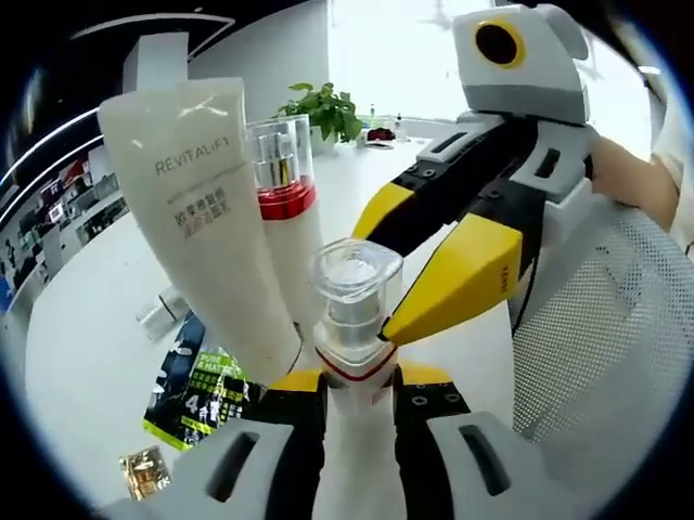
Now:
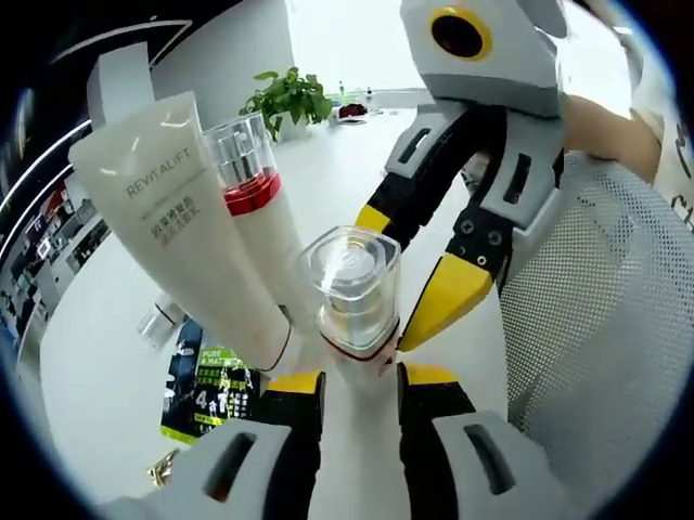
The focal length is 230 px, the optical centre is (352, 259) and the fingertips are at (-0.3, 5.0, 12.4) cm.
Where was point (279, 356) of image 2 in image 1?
[287, 373]
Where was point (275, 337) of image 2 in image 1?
[286, 353]
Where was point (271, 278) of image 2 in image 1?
[291, 295]
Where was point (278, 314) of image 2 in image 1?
[292, 332]
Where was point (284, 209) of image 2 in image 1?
[315, 225]
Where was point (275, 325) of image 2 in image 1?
[288, 342]
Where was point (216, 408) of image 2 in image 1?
[206, 415]
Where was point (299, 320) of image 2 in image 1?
[307, 338]
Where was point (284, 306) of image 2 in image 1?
[298, 323]
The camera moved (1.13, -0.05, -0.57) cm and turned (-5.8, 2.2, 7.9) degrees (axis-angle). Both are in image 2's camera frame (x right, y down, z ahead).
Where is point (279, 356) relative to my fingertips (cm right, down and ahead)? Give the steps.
Same point in image 1: (287, 373)
Lens distortion: too large to triangulate
Depth by eye ≈ 13.7 cm
Right of the camera ≈ -4.8 cm
Down from the camera ≈ 6.5 cm
From the fingertips = (right, down, depth) − fingertips = (-4.8, 6.5, 13.7) − (-0.3, 5.0, 12.4) = (-4.5, 1.5, 1.3) cm
Between the fingers? maybe
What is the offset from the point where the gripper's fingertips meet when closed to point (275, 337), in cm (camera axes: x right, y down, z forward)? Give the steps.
Same point in image 1: (286, 353)
Lens distortion: too large to triangulate
Depth by eye ≈ 13.2 cm
Right of the camera ≈ -4.8 cm
Down from the camera ≈ 4.9 cm
From the fingertips = (right, down, depth) − fingertips = (-4.8, 4.9, 13.2) − (-0.3, 5.0, 12.4) = (-4.5, -0.1, 0.8) cm
Between the fingers? maybe
